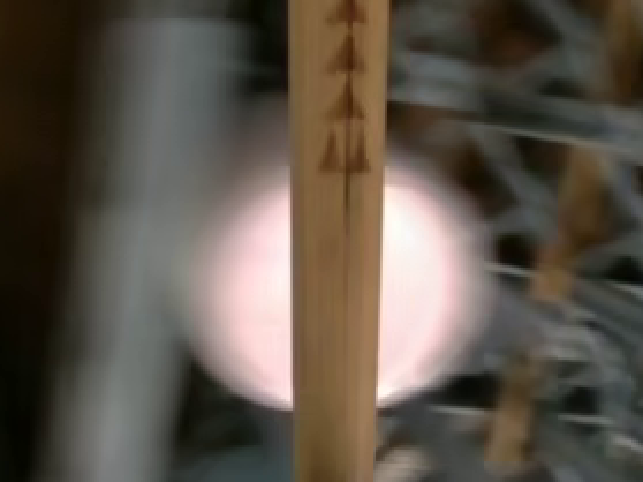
Input: Could you estimate how far the spot at pixel x=577, y=397 is from the camera? In centimeters, please.
Output: approx. 29.3cm
Input: Now find how far the wooden chopstick @ x=342, y=217 is from the spot at pixel x=365, y=377. In centimeters, please.
Output: approx. 1.8cm
Input: Is the spot at pixel x=455, y=49 nearer to the point the photo was taken from than the spot at pixel x=365, y=377? Reply YES or NO.
Output: NO
